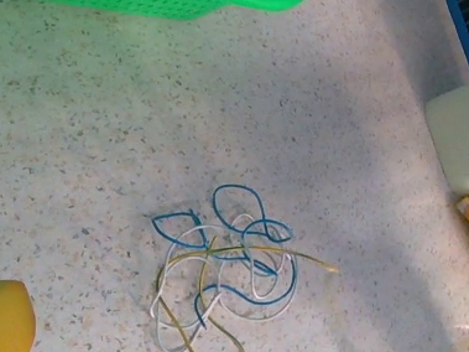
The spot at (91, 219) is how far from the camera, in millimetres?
284
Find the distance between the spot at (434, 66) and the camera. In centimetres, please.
58.6
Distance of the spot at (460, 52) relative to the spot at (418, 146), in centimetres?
22.1
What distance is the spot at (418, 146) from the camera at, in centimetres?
51.5
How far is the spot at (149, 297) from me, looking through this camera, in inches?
11.6
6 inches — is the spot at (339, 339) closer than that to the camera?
No.
